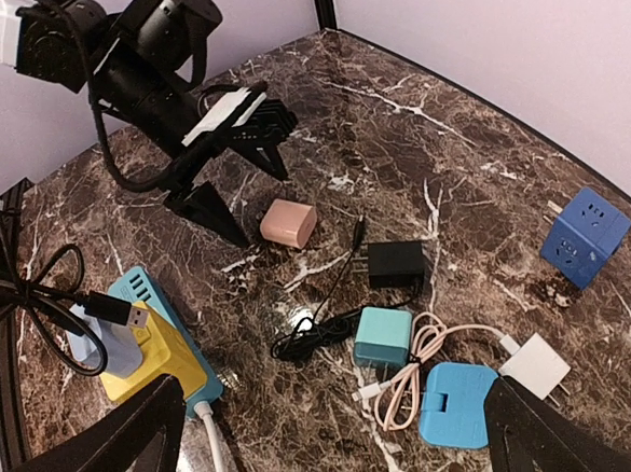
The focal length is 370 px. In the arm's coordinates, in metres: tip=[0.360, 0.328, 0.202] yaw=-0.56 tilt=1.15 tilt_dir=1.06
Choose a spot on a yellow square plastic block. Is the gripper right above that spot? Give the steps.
Yellow square plastic block: at (166, 352)
Spot straight below the gripper: (368, 448)
Gap right in the picture ≈ -0.124 m
Gap up in the picture ≈ 0.049 m
Picture right, in the arm's axes = (cos(yaw), sin(yaw)) = (cos(-0.56), sin(-0.56)) = (0.847, -0.531)
Picture up, in the arm's axes = (-sin(yaw), cos(yaw)) = (0.531, 0.847)
Move = gap right * picture right + gap up * picture up = -0.124 * (0.847, -0.531) + 0.049 * (0.531, 0.847) = (-0.079, 0.107) m
Goal = tip + move = (0.360, 0.328) + (-0.079, 0.107) = (0.281, 0.435) m
Distance to move = sqrt((-0.079)^2 + 0.107^2) = 0.133 m
Lined up (within 0.02 m)? 0.133 >= 0.02, so no
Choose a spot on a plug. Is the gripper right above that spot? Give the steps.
Plug: at (535, 364)
Spot straight below the gripper: (368, 448)
Gap right in the picture ≈ 0.129 m
Gap up in the picture ≈ 0.043 m
Picture right, in the arm's axes = (cos(yaw), sin(yaw)) = (cos(-0.56), sin(-0.56)) = (0.847, -0.531)
Picture up, in the arm's axes = (-sin(yaw), cos(yaw)) = (0.531, 0.847)
Move = gap right * picture right + gap up * picture up = 0.129 * (0.847, -0.531) + 0.043 * (0.531, 0.847) = (0.132, -0.032) m
Goal = tip + move = (0.360, 0.328) + (0.132, -0.032) = (0.492, 0.296) m
Distance to move = sqrt(0.132^2 + (-0.032)^2) = 0.136 m
Lined up (within 0.02 m)? 0.136 >= 0.02, so no
